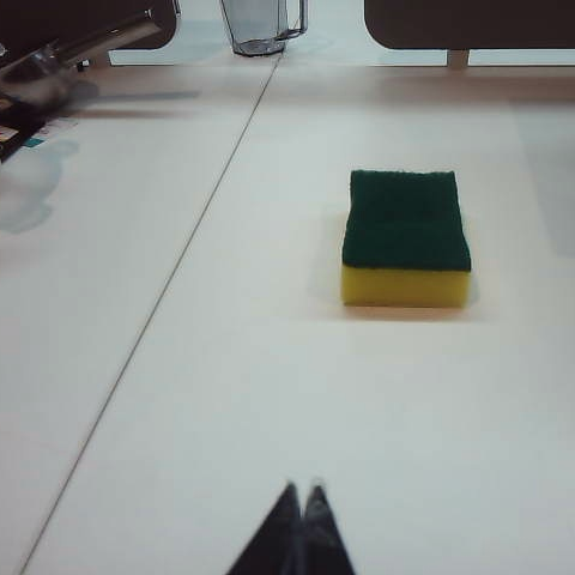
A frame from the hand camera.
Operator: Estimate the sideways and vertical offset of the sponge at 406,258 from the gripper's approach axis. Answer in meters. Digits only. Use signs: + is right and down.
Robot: (+0.034, +0.048)
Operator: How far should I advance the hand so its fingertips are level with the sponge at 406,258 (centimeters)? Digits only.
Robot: 20.1
